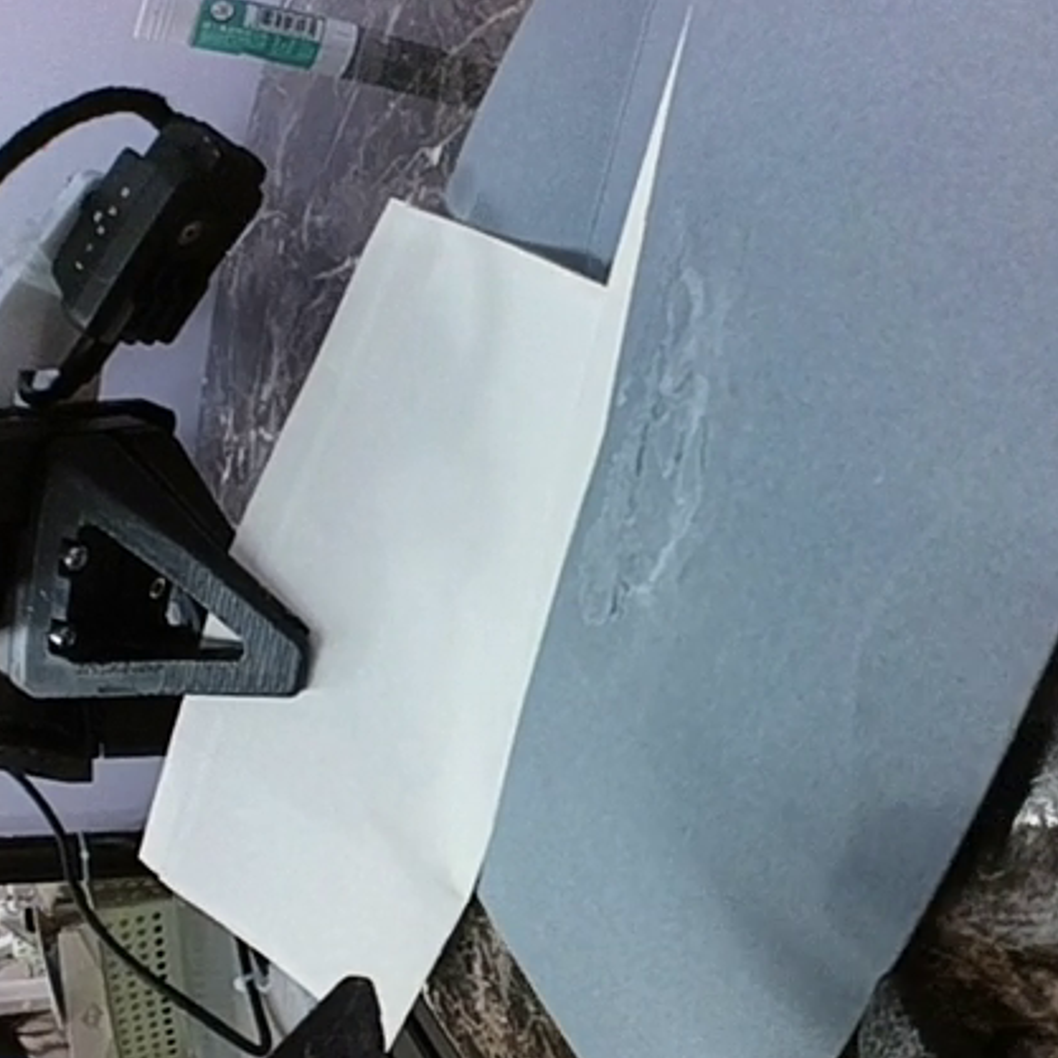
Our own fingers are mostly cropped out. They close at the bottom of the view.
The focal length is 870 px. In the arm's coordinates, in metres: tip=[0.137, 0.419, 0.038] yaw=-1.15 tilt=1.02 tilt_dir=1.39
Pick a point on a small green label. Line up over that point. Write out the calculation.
Small green label: at (232, 26)
Going straight down, the gripper lands at: (780, 966)
Error right in the picture: about -0.210 m
Error up in the picture: about 0.273 m
Picture right, in the arm's axes = (cos(yaw), sin(yaw)) = (cos(-1.15), sin(-1.15)) = (0.408, -0.913)
Picture up, in the arm's axes = (-sin(yaw), cos(yaw)) = (0.913, 0.408)
Move = error right * picture right + error up * picture up = -0.210 * (0.408, -0.913) + 0.273 * (0.913, 0.408) = (0.164, 0.303) m
Goal = tip + move = (0.137, 0.419) + (0.164, 0.303) = (0.301, 0.722) m
Length of the move = sqrt(0.164^2 + 0.303^2) = 0.345 m
Lined up already (within 0.02 m)? 0.345 >= 0.02, so no
